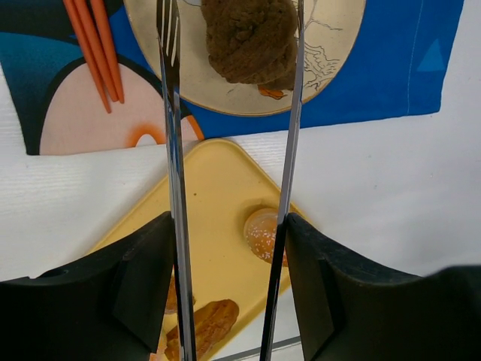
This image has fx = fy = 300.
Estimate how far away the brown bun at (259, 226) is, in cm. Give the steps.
Real span ≈ 5.0 cm
Edge pixels: (256, 255), (262, 208)
Span in the image = √((262 − 256)² + (255 − 208)²) = 47 px
Distance = focal length × real span / span in the image = 300 × 5.0 / 47 = 31.9 cm
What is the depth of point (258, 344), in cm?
42.5
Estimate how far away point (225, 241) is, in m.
0.33
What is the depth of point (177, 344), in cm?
34.9
